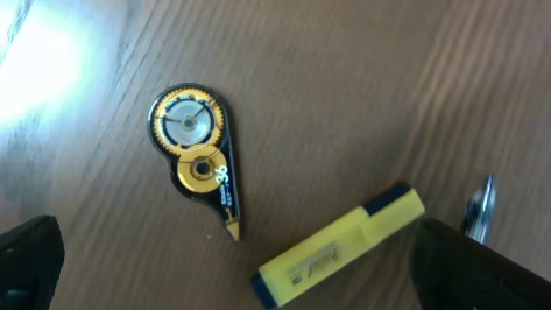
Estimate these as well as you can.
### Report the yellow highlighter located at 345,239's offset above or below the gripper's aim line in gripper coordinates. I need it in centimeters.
Move 10 cm down.

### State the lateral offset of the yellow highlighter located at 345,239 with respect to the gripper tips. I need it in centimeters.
Close to 7 cm right.

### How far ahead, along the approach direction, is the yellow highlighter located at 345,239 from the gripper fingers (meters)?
Around 0.10 m to go.

